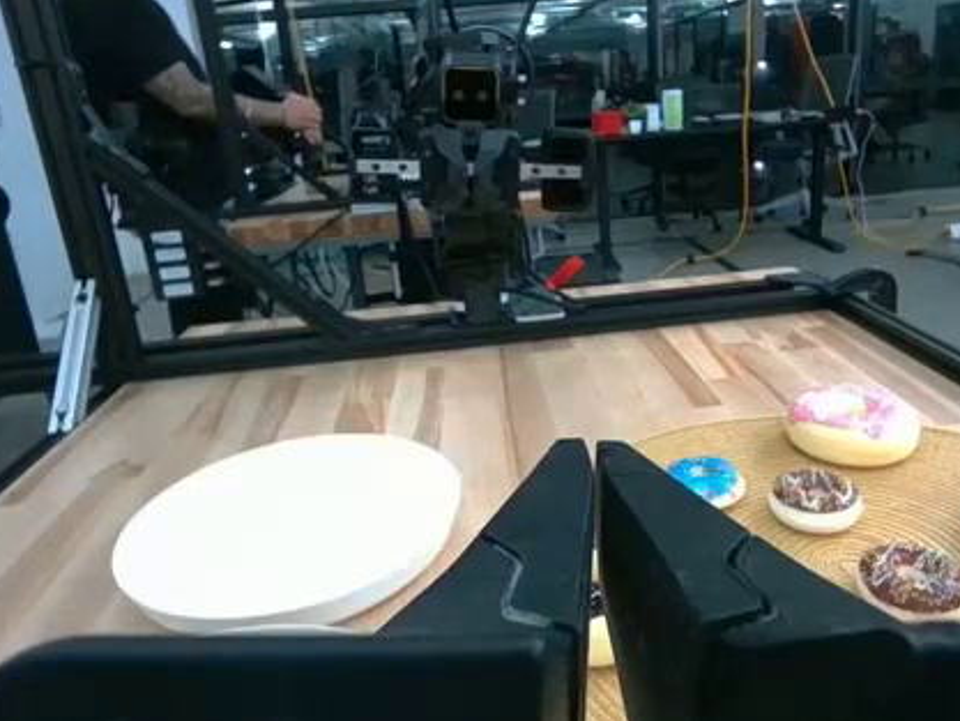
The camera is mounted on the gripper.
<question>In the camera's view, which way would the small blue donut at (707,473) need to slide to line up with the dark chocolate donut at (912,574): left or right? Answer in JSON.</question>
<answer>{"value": "right"}</answer>
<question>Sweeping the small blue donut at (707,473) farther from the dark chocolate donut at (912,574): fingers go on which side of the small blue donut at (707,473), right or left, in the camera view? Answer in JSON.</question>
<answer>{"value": "right"}</answer>
